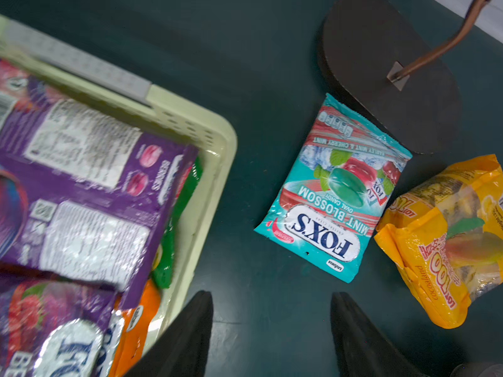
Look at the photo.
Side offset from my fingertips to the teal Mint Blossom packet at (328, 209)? 6.6 cm to the right
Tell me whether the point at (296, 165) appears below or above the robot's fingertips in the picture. Above
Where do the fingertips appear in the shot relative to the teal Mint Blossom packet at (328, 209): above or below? Below
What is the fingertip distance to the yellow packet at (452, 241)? Approximately 25.6 cm
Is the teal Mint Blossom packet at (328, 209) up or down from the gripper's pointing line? Down
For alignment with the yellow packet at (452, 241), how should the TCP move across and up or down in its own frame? 20.9 cm to the right / 7.6 cm down
